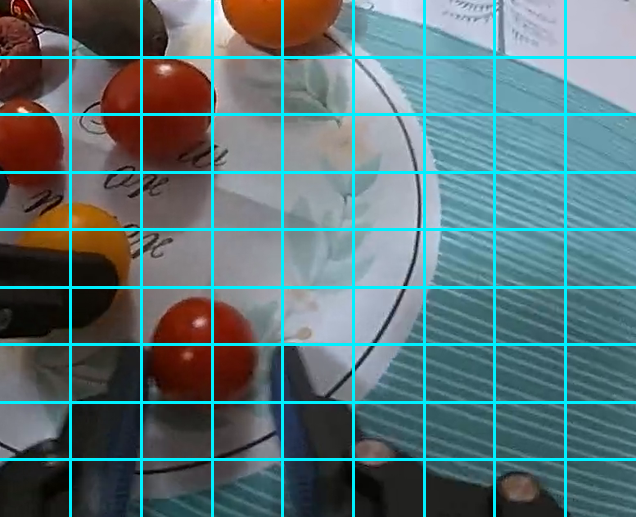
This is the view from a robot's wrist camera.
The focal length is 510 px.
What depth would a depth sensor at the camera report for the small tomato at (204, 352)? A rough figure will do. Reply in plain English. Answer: In this image, the depth of the small tomato at (204, 352) is roughly 11 centimetres.
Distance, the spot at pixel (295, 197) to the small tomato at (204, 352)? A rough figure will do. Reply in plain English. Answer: The estimated distance from the small tomato at (204, 352) to the spot at pixel (295, 197) is 7 centimetres.
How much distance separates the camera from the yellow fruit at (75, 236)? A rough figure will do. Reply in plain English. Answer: The camera is separated from the yellow fruit at (75, 236) by 11 centimetres.
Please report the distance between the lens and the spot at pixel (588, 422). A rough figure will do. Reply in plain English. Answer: The spot at pixel (588, 422) is at a depth of 13 centimetres.
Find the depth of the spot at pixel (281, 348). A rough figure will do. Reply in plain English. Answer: From the lens, the spot at pixel (281, 348) is about 11 centimetres away.
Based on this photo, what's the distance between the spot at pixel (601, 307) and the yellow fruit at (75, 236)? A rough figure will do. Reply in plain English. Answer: The estimated distance from the yellow fruit at (75, 236) to the spot at pixel (601, 307) is 16 centimetres.
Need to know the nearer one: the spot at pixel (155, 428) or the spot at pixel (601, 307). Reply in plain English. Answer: Of the spot at pixel (155, 428) and the spot at pixel (601, 307), the shallower in depth is the spot at pixel (155, 428).
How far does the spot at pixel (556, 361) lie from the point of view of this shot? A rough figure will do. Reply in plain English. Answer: The depth at the spot at pixel (556, 361) is 14 centimetres.
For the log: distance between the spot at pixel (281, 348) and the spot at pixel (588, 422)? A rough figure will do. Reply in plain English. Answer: The distance of the spot at pixel (281, 348) from the spot at pixel (588, 422) is about 10 centimetres.
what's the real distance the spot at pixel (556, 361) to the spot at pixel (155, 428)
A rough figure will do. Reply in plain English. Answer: The distance of the spot at pixel (556, 361) from the spot at pixel (155, 428) is about 12 centimetres.
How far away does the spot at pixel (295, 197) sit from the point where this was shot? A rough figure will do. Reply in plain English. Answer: Along the camera's viewing axis, the spot at pixel (295, 197) is 15 centimetres out.
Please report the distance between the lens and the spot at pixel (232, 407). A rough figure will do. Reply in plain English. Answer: The spot at pixel (232, 407) lies at roughly 13 centimetres from the camera.
